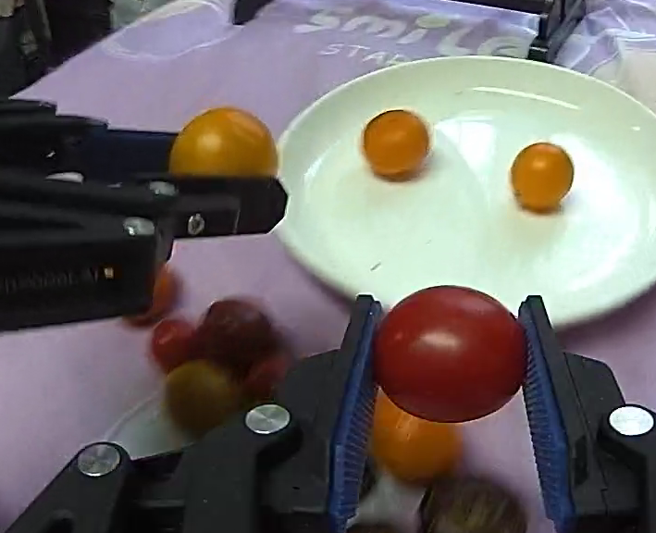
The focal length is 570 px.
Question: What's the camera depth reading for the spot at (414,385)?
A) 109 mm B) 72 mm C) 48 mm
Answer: A

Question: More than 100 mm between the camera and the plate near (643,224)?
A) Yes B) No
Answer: A

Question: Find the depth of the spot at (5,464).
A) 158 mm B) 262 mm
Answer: B

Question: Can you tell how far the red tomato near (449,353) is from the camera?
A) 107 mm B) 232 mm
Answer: A

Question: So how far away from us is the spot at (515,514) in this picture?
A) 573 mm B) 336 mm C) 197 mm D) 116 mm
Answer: C

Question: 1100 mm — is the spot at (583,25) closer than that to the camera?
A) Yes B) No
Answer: A

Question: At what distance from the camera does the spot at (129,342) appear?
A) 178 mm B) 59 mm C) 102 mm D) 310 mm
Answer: D

